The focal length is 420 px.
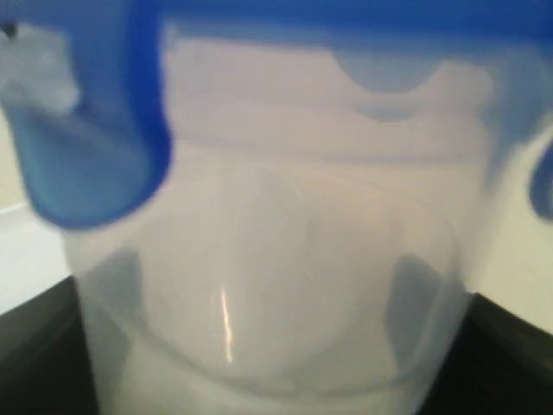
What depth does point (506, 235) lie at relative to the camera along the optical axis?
0.23 m

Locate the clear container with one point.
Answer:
[276,285]

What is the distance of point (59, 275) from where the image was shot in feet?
0.86

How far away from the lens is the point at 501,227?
0.23m

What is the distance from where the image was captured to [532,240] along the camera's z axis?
0.22 metres

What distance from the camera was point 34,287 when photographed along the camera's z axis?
260mm

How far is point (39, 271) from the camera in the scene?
26.9 centimetres

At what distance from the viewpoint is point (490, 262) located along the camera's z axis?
22.0 centimetres

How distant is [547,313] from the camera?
19.5 centimetres
